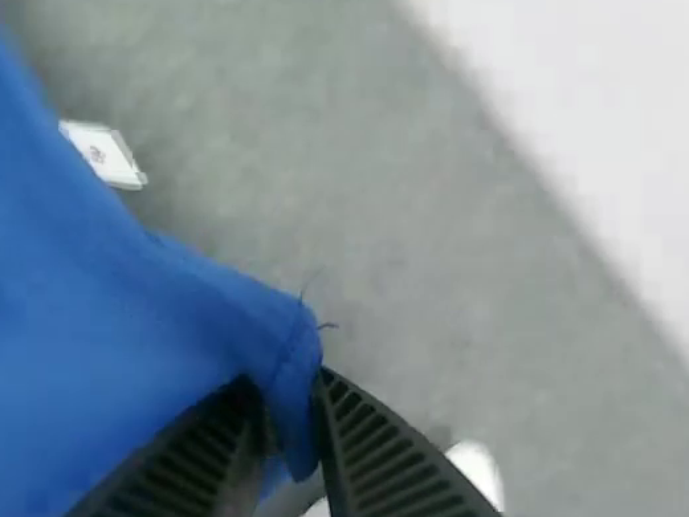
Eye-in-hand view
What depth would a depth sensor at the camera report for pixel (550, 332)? About 40 centimeters.
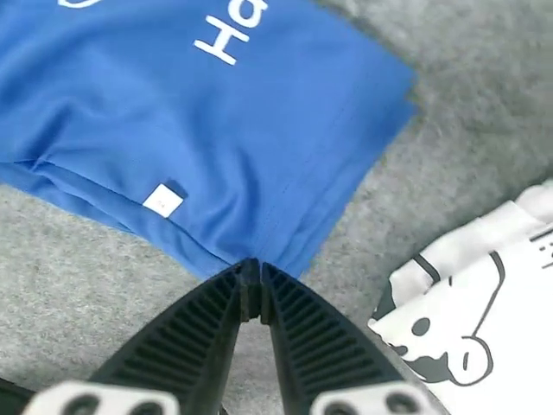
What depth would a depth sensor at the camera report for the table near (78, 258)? About 24 centimeters.
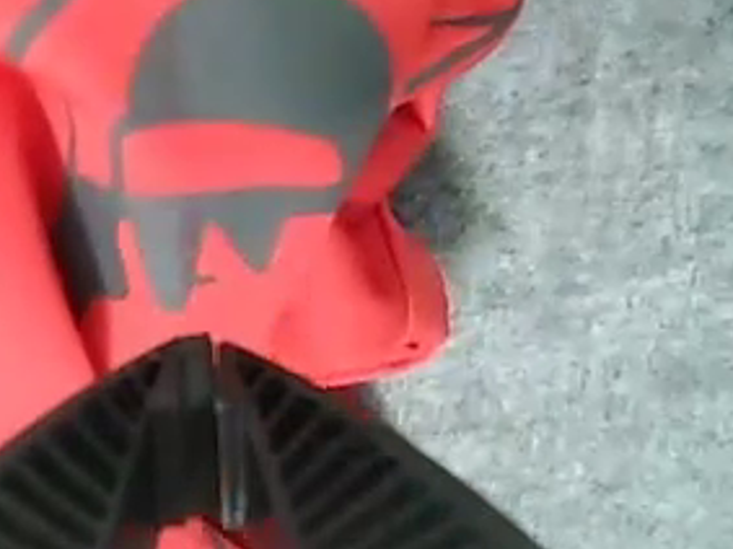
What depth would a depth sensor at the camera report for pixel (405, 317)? About 19 centimeters.
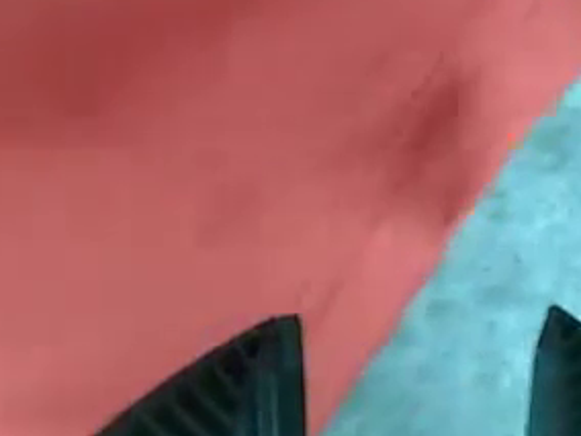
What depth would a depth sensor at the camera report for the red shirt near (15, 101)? About 15 centimeters.
